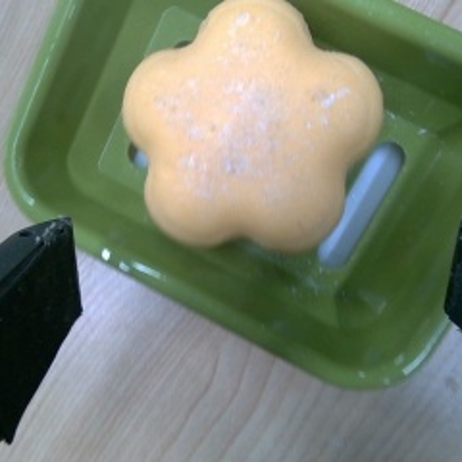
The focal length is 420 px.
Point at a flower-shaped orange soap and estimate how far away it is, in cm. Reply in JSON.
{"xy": [255, 108], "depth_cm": 9.2}
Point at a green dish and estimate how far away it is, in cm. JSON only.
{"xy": [351, 322], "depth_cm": 12.3}
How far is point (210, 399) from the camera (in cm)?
15.4
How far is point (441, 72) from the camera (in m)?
0.103
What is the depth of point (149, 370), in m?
0.156
